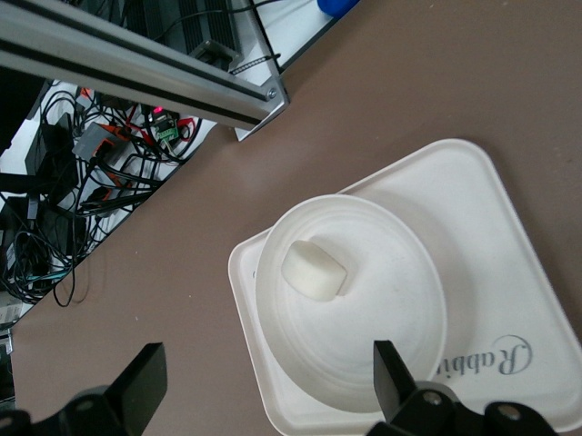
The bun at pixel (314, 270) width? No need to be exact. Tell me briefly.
Close to 0.06 m.

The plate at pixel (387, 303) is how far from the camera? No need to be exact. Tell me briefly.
Somewhere near 0.32 m.

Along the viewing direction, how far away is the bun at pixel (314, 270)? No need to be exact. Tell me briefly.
Approximately 0.33 m.

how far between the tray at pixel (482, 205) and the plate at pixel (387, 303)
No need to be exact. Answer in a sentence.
It comes to 0.12 m.

